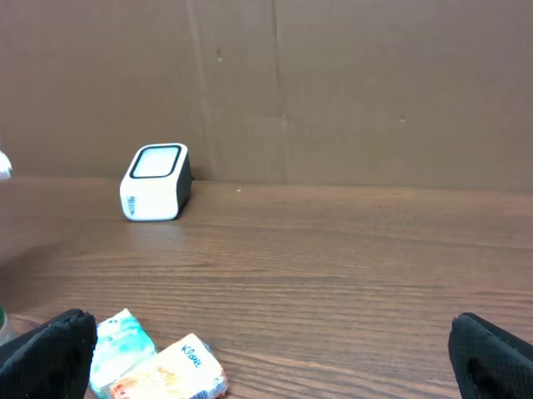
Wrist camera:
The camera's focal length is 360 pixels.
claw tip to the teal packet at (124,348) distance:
9.8 in
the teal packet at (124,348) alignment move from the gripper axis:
left 5.0 in / down 6.3 in
